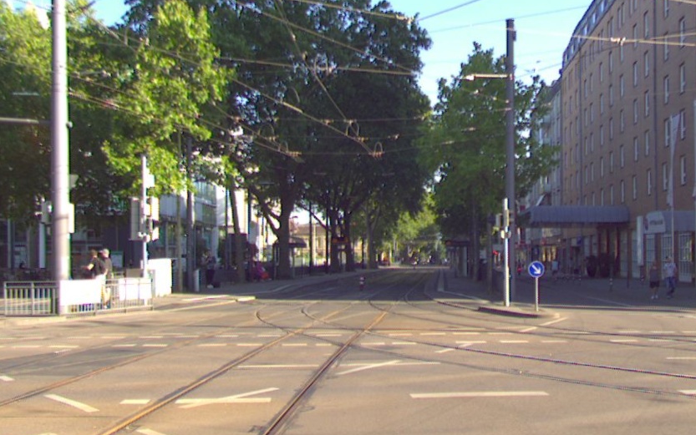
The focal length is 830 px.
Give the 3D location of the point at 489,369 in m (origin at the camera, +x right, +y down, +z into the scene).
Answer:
(2.05, 2.14, 11.89)

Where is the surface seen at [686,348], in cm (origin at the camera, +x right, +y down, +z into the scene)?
(603, 227, 1449)

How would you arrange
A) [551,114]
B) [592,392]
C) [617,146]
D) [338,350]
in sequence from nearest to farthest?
[592,392] < [338,350] < [551,114] < [617,146]

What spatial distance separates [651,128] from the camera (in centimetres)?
5678

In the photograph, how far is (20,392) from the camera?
1017 cm

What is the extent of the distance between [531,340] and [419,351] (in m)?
3.48

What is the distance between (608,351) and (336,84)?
3818cm

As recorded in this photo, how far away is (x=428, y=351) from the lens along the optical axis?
47.0 ft

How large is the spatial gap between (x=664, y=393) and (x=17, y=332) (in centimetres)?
1557

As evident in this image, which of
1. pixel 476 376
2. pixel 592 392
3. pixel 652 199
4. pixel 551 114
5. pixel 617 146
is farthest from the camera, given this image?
pixel 617 146

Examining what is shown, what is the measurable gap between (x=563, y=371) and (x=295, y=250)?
163 ft

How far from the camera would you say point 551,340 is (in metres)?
16.6

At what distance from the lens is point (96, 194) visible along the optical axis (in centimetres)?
6919

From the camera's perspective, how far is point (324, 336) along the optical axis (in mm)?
18138

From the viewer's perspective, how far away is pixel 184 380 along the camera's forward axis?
11109 mm

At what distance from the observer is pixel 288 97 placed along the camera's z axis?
44.4m

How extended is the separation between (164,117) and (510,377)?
25592 mm

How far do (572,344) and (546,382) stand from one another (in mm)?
5546

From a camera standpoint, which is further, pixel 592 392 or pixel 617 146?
pixel 617 146

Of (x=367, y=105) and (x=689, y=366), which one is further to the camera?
(x=367, y=105)

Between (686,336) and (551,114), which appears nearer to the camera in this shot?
(686,336)

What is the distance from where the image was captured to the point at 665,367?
1157cm

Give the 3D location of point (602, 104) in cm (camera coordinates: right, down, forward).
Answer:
(2298, -988, 7457)
